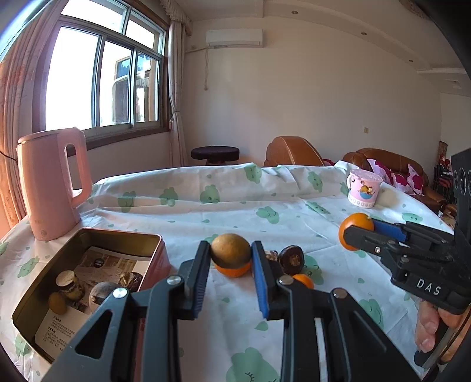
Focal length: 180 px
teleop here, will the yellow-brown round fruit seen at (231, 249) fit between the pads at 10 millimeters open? nope
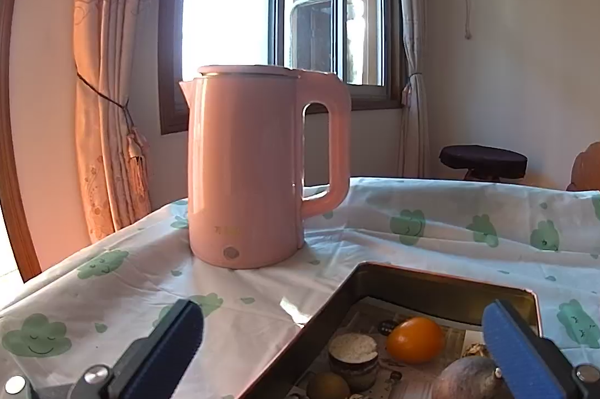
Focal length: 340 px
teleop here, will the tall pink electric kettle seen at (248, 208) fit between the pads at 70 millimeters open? nope
